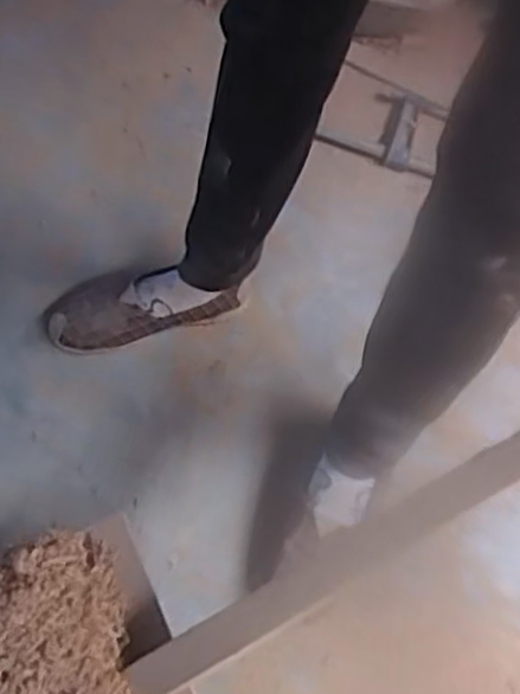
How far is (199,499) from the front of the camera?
0.84 metres

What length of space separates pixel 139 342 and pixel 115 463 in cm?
14.8

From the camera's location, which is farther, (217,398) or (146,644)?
(217,398)

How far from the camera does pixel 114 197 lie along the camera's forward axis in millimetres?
1066

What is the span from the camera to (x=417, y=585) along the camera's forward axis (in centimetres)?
79.9

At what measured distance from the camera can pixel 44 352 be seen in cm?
89.3

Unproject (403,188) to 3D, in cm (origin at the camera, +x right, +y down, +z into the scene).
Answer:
(21.0, -23.6, 115.0)

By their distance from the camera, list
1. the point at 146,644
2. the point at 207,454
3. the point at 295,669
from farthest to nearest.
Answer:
the point at 207,454
the point at 295,669
the point at 146,644

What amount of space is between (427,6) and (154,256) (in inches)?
29.53

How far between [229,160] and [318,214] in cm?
33.1

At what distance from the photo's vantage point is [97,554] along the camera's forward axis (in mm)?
677

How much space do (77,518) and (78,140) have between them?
0.60 meters

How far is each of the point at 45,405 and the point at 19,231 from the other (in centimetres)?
27.3

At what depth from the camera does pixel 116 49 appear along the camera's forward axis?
1268 mm

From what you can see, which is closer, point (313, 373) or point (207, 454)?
point (207, 454)

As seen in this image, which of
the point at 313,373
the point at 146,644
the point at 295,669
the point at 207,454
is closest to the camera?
the point at 146,644

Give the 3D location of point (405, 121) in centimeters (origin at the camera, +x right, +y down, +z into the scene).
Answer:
(22.5, -35.3, 120.2)

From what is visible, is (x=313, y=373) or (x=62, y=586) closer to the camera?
(x=62, y=586)

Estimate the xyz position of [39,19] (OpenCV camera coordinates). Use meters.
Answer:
(-0.393, -0.585, 1.302)

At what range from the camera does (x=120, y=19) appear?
4.298ft

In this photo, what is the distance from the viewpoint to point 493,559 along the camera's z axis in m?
0.84

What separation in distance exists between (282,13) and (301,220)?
1.502 ft

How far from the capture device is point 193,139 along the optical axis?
113.6 cm
